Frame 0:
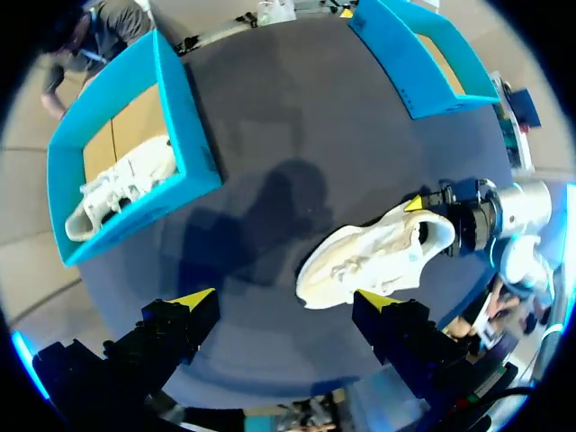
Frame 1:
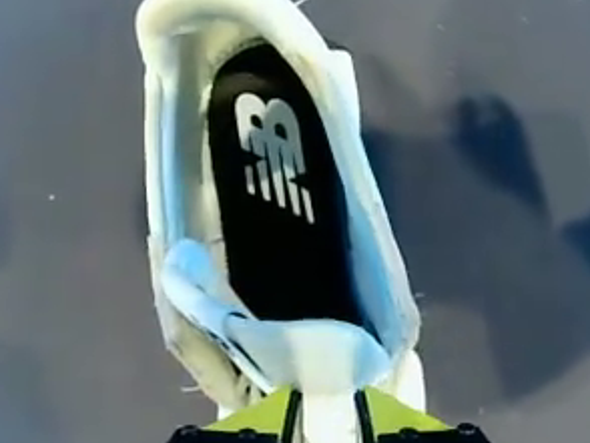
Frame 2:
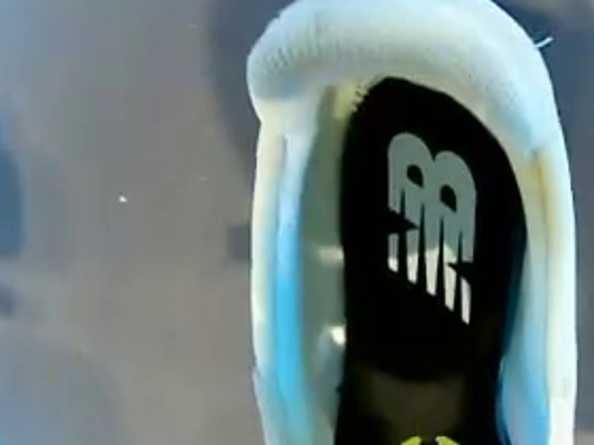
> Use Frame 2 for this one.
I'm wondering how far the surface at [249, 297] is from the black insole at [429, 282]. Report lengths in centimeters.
9.4 centimetres.
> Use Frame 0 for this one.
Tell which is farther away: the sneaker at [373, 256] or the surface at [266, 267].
The surface at [266, 267].
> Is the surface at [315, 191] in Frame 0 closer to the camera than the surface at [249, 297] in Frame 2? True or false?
False.
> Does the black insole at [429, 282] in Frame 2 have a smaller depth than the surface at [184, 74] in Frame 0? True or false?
True.
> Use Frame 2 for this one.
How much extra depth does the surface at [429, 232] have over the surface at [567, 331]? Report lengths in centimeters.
4.8 centimetres.
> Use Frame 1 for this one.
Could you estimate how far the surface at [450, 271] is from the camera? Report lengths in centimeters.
22.1 centimetres.
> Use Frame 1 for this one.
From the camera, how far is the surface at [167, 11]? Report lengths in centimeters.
10.5 centimetres.
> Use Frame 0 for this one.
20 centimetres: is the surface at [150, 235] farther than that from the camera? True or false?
True.
